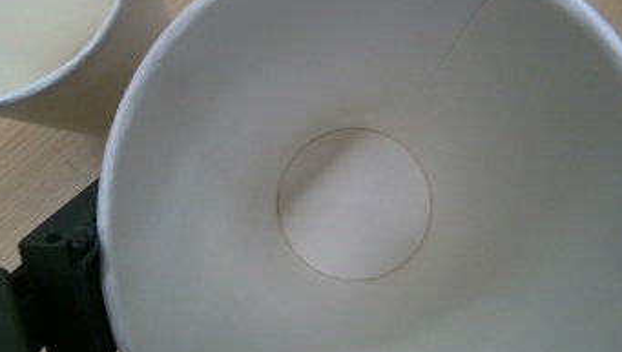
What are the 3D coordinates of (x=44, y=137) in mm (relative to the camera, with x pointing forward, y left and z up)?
(169, 117, 17)

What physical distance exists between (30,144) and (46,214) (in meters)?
0.03

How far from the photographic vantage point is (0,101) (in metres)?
0.09

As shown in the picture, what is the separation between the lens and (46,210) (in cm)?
16.6

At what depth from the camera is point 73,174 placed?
0.17m

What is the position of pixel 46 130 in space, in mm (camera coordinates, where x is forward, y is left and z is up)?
(170, 117, 20)

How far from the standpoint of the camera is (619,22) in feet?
0.62

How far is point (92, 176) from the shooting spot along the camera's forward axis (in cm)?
16.8

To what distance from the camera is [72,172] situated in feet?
0.55

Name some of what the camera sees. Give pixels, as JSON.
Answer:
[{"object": "cup", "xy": [354, 203]}]

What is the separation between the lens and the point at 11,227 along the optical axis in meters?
0.16

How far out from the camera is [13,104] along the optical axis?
0.09 metres
